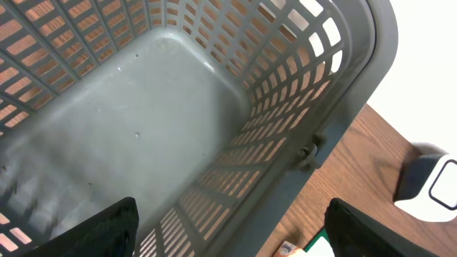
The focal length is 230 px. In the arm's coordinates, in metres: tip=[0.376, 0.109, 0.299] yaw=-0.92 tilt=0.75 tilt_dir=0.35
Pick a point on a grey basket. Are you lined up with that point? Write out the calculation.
Grey basket: at (237, 85)
Where the gripper would land if lowered vertically: (181, 194)
Offset right in the image ≈ 0.089 m
Offset up in the image ≈ 0.189 m
Image right, in the arm's axes = (cos(yaw), sin(yaw)) = (cos(-0.92), sin(-0.92)) = (0.606, -0.796)
Image up, in the arm's axes = (-sin(yaw), cos(yaw)) = (0.796, 0.606)
Move = offset right · image right + offset up · image up = 0.089 · (0.606, -0.796) + 0.189 · (0.796, 0.606) = (0.204, 0.044) m
Goal = tip + move = (0.376, 0.109) + (0.204, 0.044) = (0.580, 0.153) m
Length of the move = √(0.204² + 0.044²) = 0.209 m
Lined up (within 0.02 m)? 0.209 ≥ 0.02, so no
